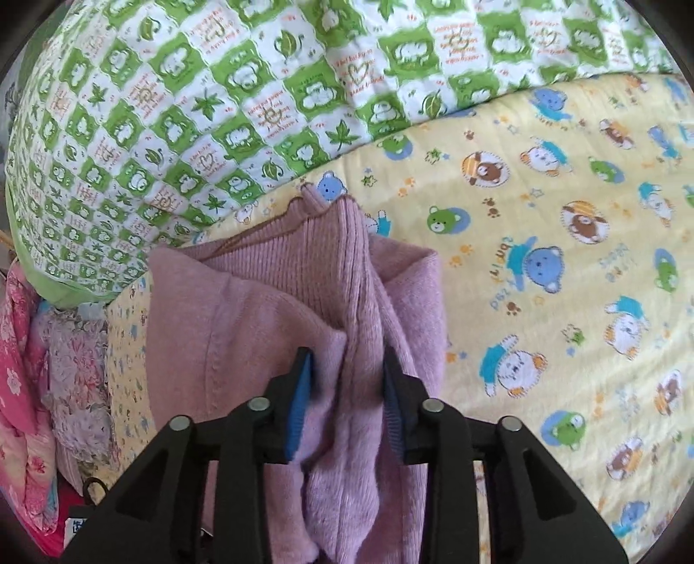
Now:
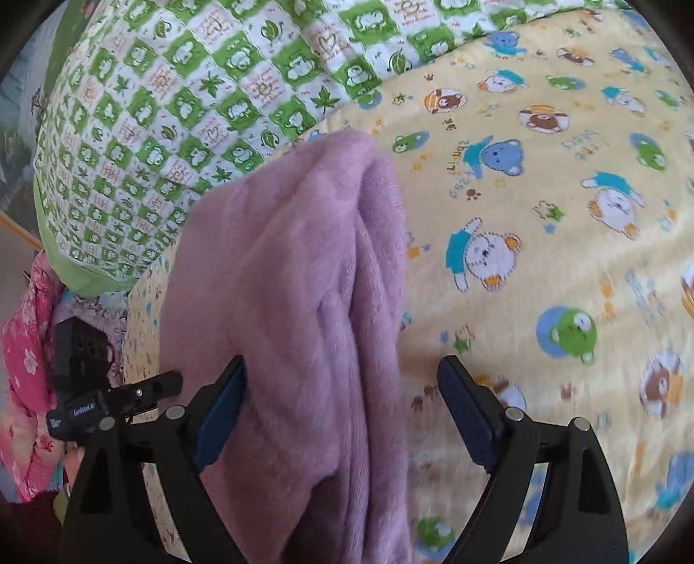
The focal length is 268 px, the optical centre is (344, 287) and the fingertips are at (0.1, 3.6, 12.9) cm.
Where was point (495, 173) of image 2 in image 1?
[535, 287]
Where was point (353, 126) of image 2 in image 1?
[377, 178]
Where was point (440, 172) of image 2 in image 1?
[483, 274]
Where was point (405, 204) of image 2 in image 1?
[446, 306]
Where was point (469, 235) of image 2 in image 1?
[504, 350]
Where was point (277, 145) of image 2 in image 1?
[281, 177]
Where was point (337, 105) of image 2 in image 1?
[355, 143]
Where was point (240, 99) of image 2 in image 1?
[242, 125]
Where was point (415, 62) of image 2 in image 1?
[451, 107]
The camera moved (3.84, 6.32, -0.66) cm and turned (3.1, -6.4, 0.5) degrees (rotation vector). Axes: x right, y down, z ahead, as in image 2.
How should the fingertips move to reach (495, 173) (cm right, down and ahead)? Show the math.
In image 1: (535, 287)
Lens distortion: too large to triangulate
Depth: about 11.2 cm
Right of the camera: about 7.7 cm
Down from the camera: about -5.8 cm
From the fingertips = (right, down, depth) - fingertips = (7.7, -5.8, 11.2) - (0.1, 3.6, 12.9) = (7.6, -9.4, -1.7) cm
Is that point where the fingertips would close? no
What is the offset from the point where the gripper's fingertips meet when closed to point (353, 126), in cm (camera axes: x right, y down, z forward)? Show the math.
In image 1: (377, 178)
Lens distortion: too large to triangulate
Depth: about 19.5 cm
Right of the camera: about 0.8 cm
Down from the camera: about -13.4 cm
From the fingertips = (right, down, depth) - fingertips = (0.8, -13.4, 19.5) - (0.1, 3.6, 12.9) = (0.7, -17.0, 6.6) cm
Is that point where the fingertips would close? no
